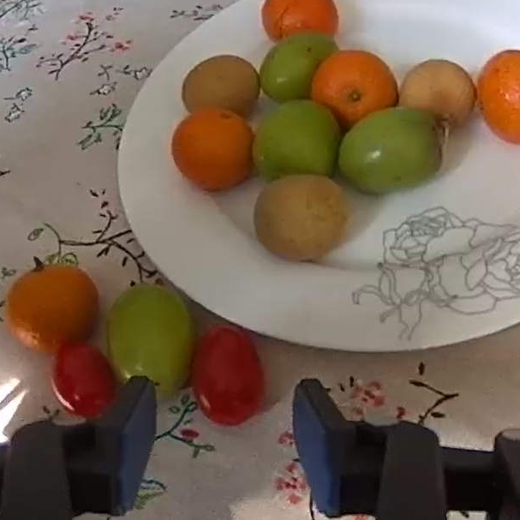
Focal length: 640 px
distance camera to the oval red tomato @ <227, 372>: 178 mm.
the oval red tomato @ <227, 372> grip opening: 21 mm.
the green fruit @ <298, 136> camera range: 210 mm.
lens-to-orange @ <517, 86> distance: 195 mm.
